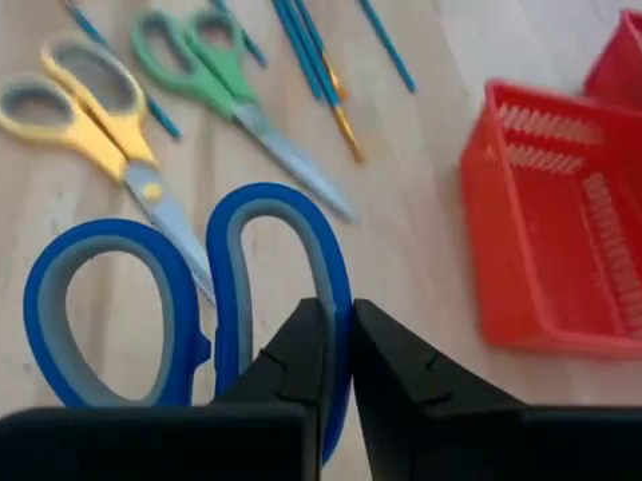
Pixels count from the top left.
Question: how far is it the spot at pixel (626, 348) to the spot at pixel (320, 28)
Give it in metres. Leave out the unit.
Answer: 0.282

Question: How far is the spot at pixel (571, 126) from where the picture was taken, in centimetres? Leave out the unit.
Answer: 27.7

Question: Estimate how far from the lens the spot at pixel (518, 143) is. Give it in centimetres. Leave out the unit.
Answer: 28.5

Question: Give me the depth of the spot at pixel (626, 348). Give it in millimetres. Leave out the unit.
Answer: 196

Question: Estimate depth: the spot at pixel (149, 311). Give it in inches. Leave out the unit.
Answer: 7.8

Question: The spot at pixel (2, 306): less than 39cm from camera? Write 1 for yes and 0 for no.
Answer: 1

